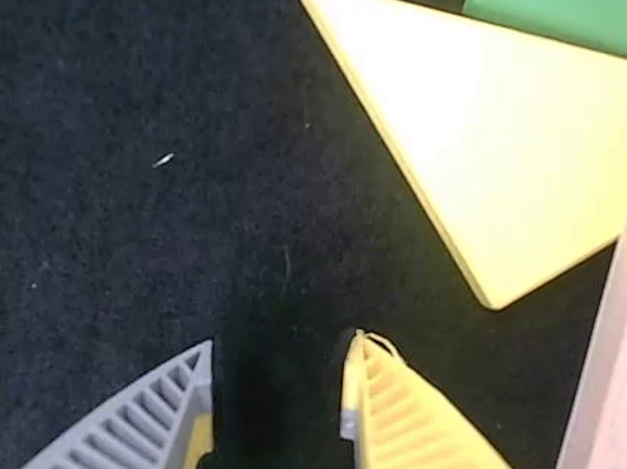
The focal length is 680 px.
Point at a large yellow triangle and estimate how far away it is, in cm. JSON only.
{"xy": [514, 130], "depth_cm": 11.8}
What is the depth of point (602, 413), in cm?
11.7
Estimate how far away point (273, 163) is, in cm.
12.9
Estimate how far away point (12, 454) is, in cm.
13.4
